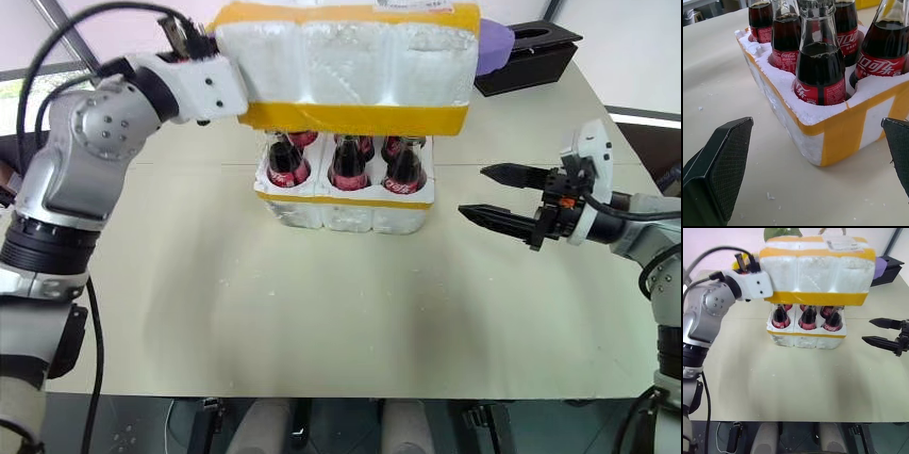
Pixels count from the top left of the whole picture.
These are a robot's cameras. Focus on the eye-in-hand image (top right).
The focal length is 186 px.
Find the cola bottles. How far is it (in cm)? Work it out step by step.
Pixel: (820, 70)
Edges: (799, 52), (842, 52)
Size in pixels = 842 − 799 = 43 px
Actual size ≈ 3.7 cm
Depth = focal length × actual size / size in pixels = 186 × 3.7 / 43 = 16.0 cm
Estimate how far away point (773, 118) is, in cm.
31.2
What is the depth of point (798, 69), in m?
0.172
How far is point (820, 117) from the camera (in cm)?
15.8
